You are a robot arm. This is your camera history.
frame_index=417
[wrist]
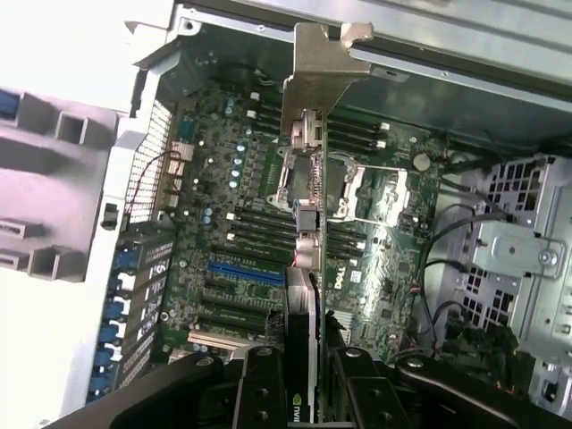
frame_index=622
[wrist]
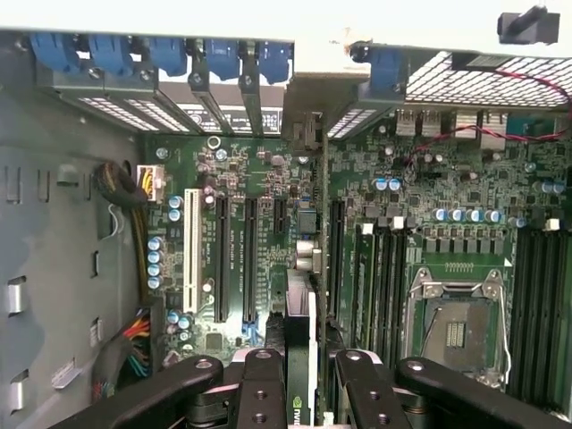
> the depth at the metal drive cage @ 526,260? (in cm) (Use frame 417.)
By my estimate, the metal drive cage @ 526,260 is 33.4 centimetres from the camera.
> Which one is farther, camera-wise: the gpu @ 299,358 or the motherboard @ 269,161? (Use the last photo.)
Between the gpu @ 299,358 and the motherboard @ 269,161, the object deeper in the scene is the motherboard.
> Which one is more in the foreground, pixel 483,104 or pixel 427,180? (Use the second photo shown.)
Between pixel 427,180 and pixel 483,104, the nearer to the camera turns out to be pixel 483,104.
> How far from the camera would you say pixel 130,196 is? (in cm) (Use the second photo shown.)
From where the picture was taken, pixel 130,196 is about 19.6 centimetres away.
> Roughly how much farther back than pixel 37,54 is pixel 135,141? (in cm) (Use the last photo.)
The extra depth of pixel 135,141 over pixel 37,54 is 11.4 centimetres.
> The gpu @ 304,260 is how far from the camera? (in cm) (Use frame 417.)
The gpu @ 304,260 appears at a camera distance of 14.8 centimetres.
